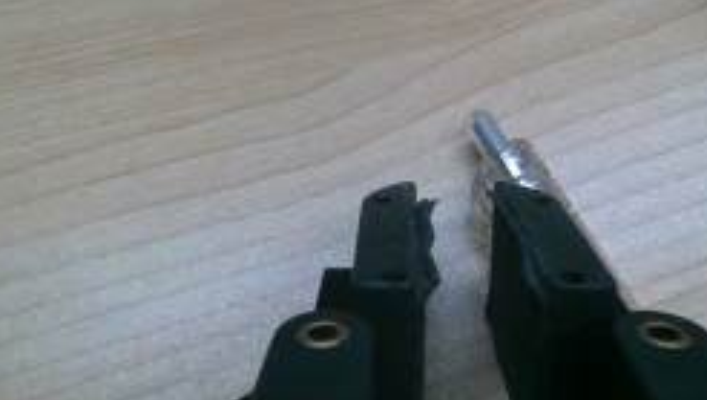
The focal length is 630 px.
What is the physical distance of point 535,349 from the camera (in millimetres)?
74

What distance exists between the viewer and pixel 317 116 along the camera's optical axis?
0.440 feet

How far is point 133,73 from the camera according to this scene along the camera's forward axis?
0.144m

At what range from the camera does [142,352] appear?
0.364 ft

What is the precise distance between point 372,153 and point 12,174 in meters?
0.074

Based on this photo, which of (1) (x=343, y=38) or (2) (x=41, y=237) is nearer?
(2) (x=41, y=237)

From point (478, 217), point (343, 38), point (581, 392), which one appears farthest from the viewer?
point (343, 38)

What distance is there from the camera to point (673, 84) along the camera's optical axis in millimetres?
132

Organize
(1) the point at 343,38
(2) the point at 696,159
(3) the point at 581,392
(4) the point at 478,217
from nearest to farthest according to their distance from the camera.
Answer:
(3) the point at 581,392 < (4) the point at 478,217 < (2) the point at 696,159 < (1) the point at 343,38

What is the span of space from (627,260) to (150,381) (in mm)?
88

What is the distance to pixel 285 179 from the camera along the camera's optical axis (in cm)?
12.7

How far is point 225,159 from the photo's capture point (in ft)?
0.427

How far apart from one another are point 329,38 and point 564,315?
0.095 m

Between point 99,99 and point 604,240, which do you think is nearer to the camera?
point 604,240

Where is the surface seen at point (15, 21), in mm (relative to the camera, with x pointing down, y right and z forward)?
(-43, -81, 155)

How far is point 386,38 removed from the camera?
14.4 cm

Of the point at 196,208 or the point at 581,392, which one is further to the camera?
the point at 196,208

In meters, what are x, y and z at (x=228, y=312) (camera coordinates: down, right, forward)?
(0.020, -0.022, 0.113)

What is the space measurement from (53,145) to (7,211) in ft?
0.055

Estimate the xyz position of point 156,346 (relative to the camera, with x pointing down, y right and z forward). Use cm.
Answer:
(2.6, -3.4, 11.1)

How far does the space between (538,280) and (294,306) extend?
5.2cm

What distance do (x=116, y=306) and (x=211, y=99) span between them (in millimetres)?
49

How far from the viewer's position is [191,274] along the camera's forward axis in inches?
4.63
